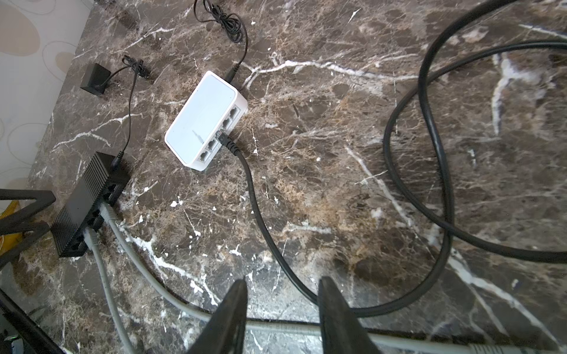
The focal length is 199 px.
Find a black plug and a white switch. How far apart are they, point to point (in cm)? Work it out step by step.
Black plug: at (225, 140), depth ≈ 22.6 cm
White switch: at (205, 120), depth ≈ 23.6 cm
Offset across the image ≈ 3.7 cm
Depth offset = 23.6 - 22.6 = 1.0 cm
Total distance = √(offset across the image² + depth offset²) = √(3.7² + 1.0²) = 3.8 cm
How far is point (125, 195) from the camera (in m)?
0.301
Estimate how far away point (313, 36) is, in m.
0.228
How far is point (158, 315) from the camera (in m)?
0.229
